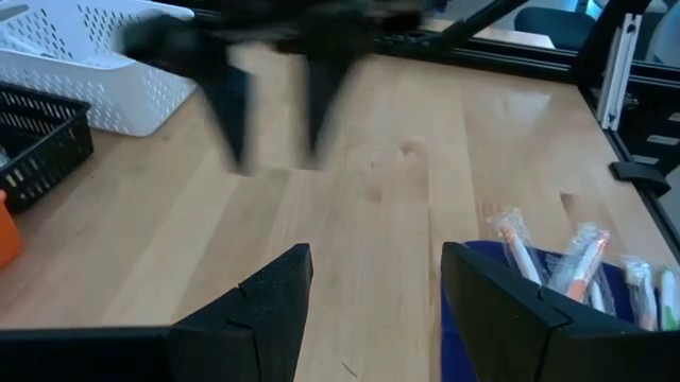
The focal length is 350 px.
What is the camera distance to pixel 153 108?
0.358 metres

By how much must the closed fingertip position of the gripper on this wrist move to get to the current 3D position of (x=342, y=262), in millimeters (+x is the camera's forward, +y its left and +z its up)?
(178, 10, -38)

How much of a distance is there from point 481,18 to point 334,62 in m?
0.408

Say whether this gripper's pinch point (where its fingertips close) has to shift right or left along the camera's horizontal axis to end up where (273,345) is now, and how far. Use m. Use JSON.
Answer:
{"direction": "left", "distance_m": 0.024}

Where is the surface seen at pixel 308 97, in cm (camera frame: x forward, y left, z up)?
(17.8, 1.8, 5.0)

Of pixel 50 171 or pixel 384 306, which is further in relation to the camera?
pixel 50 171

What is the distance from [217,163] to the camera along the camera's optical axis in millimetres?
352

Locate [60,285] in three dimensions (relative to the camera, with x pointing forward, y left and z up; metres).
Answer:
(0.254, 0.211, -0.068)

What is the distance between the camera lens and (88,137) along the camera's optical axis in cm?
32.8

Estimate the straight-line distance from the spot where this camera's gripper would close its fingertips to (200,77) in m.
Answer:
0.149

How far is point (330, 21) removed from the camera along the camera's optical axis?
161 mm

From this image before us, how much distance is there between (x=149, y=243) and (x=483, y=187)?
0.322 m

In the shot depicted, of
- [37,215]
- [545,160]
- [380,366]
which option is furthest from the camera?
[545,160]

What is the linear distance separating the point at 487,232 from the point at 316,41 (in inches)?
9.44

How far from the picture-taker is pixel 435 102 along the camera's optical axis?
46.0 centimetres

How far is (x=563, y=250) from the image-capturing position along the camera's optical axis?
1.027 ft

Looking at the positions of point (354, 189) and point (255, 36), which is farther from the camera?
point (354, 189)

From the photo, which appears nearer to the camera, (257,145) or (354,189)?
(354,189)

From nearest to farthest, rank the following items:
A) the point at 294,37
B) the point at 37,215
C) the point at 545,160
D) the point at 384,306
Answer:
the point at 294,37
the point at 384,306
the point at 37,215
the point at 545,160

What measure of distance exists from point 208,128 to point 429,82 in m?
0.310

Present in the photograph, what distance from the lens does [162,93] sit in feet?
1.194

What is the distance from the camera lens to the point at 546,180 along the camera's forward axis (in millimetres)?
376

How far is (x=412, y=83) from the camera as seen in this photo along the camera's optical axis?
0.490 metres

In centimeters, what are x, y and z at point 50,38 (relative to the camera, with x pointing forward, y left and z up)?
(40.9, 35.1, 18.7)

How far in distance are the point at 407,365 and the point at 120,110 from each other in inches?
13.59

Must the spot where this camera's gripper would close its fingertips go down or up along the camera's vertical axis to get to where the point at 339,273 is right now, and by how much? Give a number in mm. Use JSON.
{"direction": "down", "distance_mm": 45}

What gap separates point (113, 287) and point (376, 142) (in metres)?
0.284
